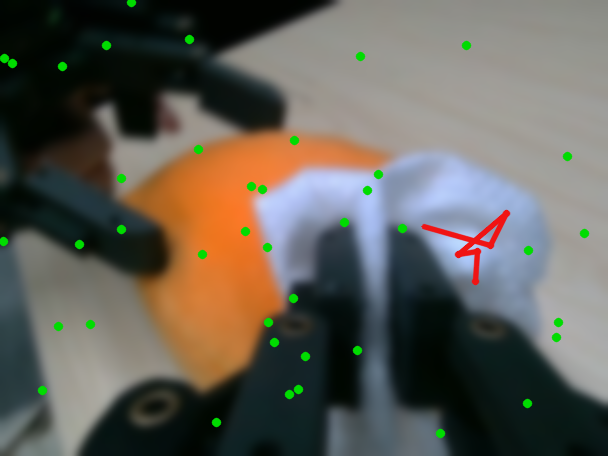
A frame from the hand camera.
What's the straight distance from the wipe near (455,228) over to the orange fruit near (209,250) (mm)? 66 mm
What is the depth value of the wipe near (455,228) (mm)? 107 mm
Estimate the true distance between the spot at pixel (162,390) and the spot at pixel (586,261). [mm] 216 mm
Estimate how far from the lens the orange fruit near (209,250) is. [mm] 114 mm
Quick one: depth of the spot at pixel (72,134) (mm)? 184 mm
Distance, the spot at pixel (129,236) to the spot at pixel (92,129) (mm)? 104 mm
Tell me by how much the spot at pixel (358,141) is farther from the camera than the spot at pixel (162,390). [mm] 258 mm
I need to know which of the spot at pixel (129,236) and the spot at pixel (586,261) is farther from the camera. the spot at pixel (586,261)
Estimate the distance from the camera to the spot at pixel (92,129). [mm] 190 mm
